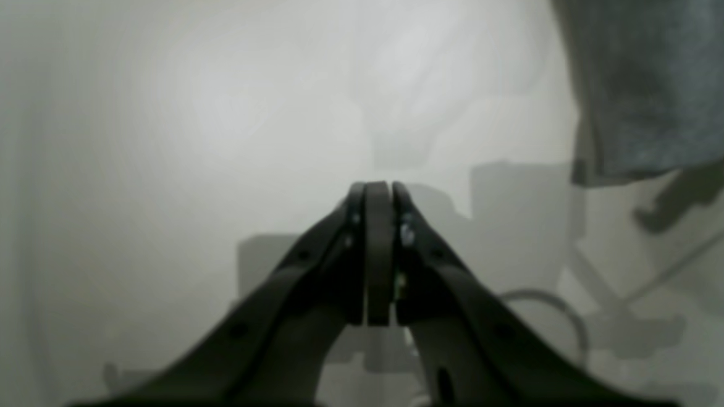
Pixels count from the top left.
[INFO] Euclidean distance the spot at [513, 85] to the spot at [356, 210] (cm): 7.9
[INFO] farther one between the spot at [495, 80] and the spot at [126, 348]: spot at [126, 348]
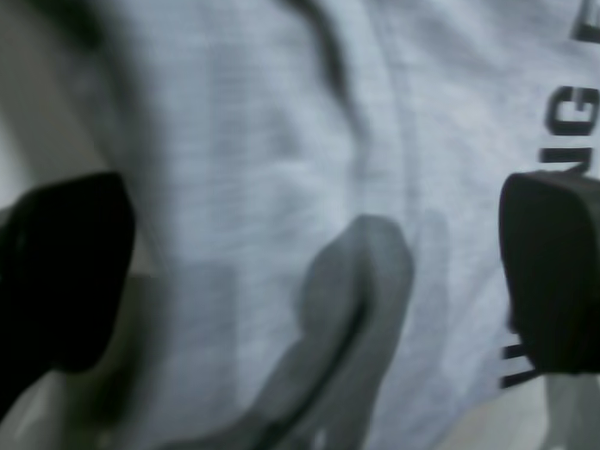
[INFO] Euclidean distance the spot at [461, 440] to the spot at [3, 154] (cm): 20.8
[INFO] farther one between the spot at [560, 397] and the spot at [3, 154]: spot at [560, 397]
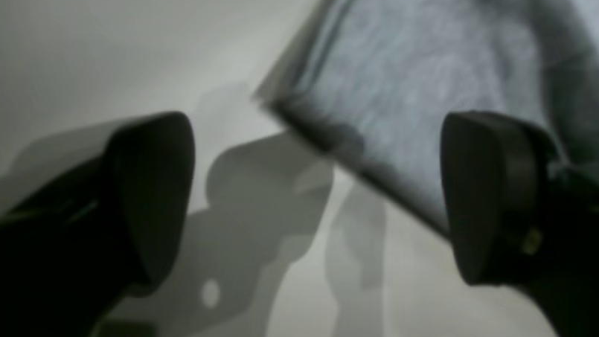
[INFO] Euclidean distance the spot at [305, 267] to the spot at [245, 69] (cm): 6.9
